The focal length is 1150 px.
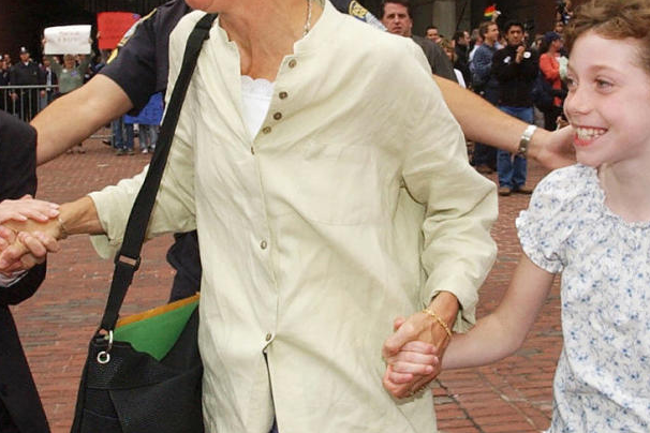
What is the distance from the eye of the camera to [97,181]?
15940 millimetres

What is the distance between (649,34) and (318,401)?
102 cm

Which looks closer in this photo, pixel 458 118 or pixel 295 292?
pixel 295 292

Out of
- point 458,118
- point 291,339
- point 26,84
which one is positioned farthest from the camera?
point 26,84

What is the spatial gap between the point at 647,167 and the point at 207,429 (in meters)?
1.09

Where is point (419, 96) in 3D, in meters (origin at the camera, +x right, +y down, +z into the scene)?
(0.21, -0.26, 2.47)

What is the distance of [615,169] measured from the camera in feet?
8.16

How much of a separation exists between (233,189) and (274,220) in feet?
0.41

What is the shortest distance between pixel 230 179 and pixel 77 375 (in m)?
4.01

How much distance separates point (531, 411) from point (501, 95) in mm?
9023

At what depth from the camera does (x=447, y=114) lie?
2532 millimetres

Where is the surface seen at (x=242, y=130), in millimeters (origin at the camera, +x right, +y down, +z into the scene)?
(-171, -181, 2403)

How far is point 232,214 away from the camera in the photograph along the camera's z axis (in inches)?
95.0

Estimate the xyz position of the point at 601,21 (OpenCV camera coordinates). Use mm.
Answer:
(594, -419, 2430)

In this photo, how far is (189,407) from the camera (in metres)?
2.42

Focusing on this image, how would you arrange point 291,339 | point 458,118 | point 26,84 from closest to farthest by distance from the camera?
point 291,339
point 458,118
point 26,84

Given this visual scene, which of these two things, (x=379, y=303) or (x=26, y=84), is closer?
(x=379, y=303)

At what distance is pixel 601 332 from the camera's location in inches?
94.2

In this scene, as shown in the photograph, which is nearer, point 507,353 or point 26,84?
point 507,353

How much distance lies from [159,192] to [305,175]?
0.46 meters

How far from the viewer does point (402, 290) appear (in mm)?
2457

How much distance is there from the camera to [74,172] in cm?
1755

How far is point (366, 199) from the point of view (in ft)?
7.92
